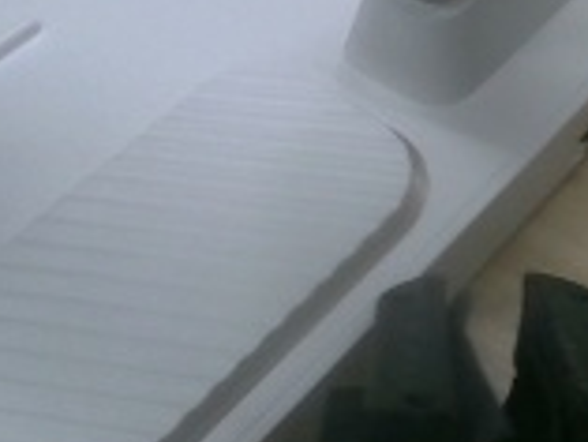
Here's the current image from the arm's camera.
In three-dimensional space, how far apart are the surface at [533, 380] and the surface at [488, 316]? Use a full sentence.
The estimated distance from the surface at [488, 316] to the surface at [533, 380] is 1 inch.

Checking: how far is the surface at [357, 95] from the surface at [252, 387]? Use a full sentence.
The distance from the surface at [357, 95] to the surface at [252, 387] is 2 inches.

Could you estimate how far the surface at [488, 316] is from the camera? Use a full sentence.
The camera depth at the surface at [488, 316] is 4 inches.

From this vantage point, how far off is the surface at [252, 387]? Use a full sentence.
The surface at [252, 387] sits 4 inches from the camera.

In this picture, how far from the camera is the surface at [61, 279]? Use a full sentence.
Along the camera's viewing axis, the surface at [61, 279] is 4 inches out.

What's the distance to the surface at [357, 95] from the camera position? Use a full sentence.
The surface at [357, 95] is at a depth of 5 inches.

